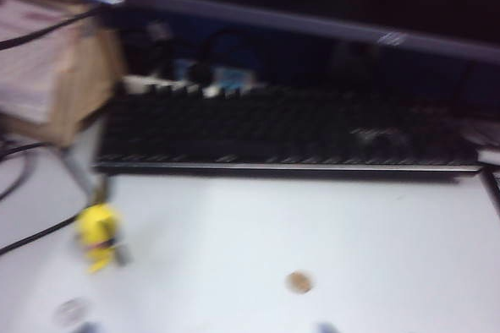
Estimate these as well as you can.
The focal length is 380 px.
Along the gripper's pointing direction, the doll at column 100, row 234 lies ahead of the fingertips by 6.1 inches.
The coin at column 299, row 282 is positioned to the gripper's right.
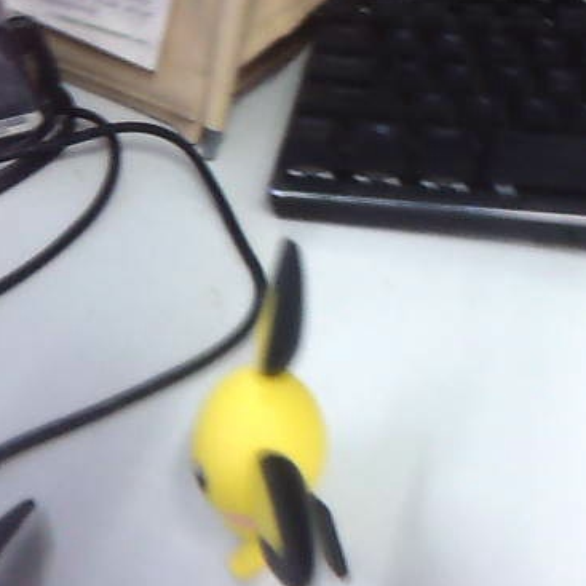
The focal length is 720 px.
Along the gripper's pointing direction, the doll at column 267, row 451 lies ahead of the fingertips by 1.5 inches.
The black keyboard at column 585, row 125 is positioned to the gripper's right.
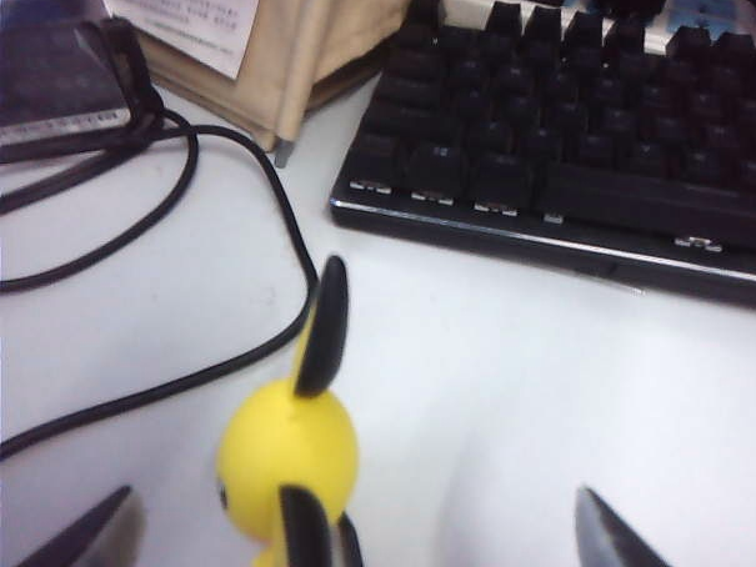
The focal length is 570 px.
Along the gripper's pointing direction, the doll at column 288, row 460 lies ahead of the fingertips by 0.5 inches.
The doll at column 288, row 460 is positioned to the gripper's left.
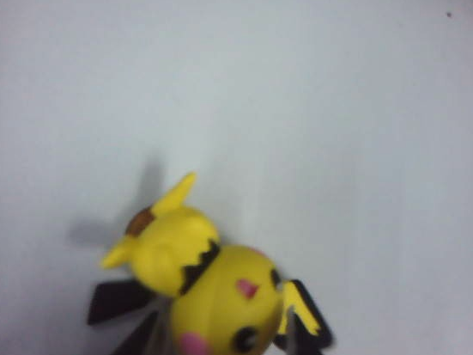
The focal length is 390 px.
Along the gripper's pointing direction, the coin at column 138, row 223 lies ahead of the fingertips by 0.7 inches.
The coin at column 138, row 223 is positioned to the gripper's left.
